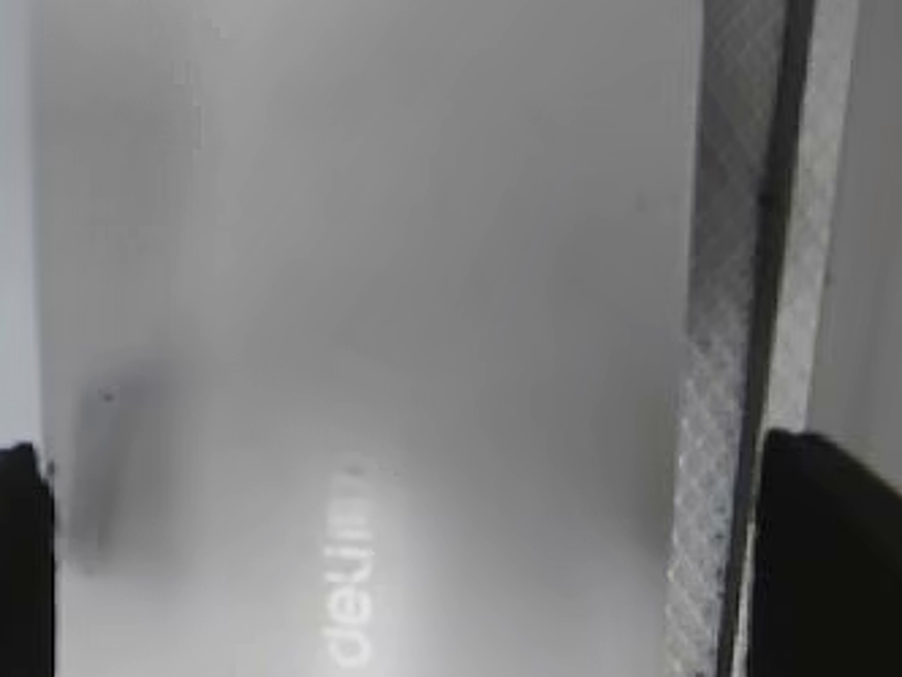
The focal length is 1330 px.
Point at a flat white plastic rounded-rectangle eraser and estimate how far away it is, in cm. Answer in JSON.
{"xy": [362, 330], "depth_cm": 12.3}
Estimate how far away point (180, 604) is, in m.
0.130
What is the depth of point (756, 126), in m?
0.154
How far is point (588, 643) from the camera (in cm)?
13.1
